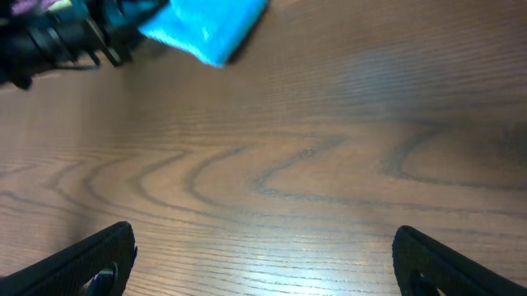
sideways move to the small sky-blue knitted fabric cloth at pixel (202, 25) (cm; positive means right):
-7.4
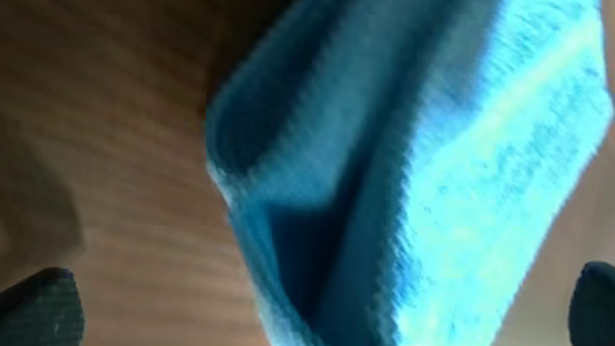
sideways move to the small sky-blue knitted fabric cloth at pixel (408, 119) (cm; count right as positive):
2.0
